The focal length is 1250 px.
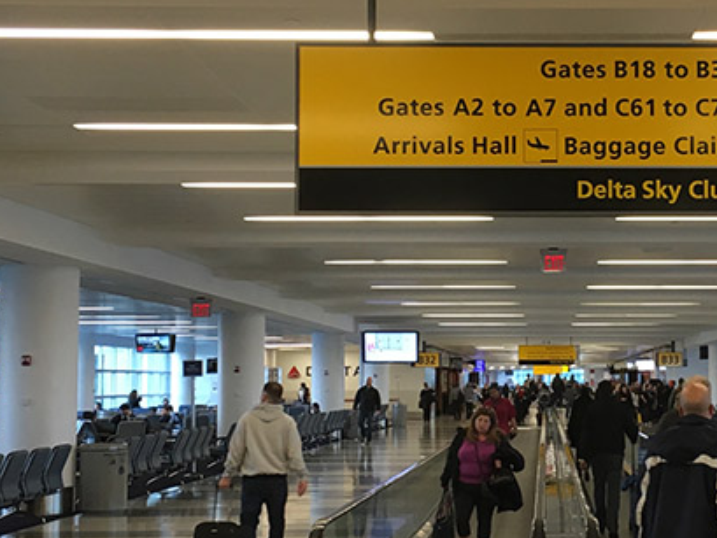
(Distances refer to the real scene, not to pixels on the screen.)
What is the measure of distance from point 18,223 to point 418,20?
1098 centimetres

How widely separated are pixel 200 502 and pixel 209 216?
5.89 metres

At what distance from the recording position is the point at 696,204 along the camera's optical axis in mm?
5467

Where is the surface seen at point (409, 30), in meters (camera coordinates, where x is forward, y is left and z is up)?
(6.62, -0.28, 1.25)

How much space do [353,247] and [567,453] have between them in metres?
5.17

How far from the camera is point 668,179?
5506mm

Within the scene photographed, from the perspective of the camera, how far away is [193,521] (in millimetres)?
17919

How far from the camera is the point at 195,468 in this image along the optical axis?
1095 inches

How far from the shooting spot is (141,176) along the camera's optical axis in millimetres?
12860

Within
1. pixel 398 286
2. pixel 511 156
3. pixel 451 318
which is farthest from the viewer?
pixel 451 318

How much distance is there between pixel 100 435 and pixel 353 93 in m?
29.0

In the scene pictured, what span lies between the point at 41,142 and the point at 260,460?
3556 millimetres

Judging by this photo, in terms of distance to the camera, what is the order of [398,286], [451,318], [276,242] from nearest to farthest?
[276,242] < [398,286] < [451,318]

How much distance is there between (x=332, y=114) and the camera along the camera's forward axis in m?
5.86

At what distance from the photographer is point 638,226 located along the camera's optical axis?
631 inches

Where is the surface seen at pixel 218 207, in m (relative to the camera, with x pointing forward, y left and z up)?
(16.29, 1.71, 0.77)

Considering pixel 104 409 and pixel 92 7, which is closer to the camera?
pixel 92 7

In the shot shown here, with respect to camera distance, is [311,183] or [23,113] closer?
[311,183]

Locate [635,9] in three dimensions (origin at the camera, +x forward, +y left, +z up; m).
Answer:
(5.97, -1.34, 1.26)

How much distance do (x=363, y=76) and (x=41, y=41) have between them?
3377 mm

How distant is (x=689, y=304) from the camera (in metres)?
32.3

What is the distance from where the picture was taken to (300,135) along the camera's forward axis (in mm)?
5911

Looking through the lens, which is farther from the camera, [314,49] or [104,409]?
[104,409]
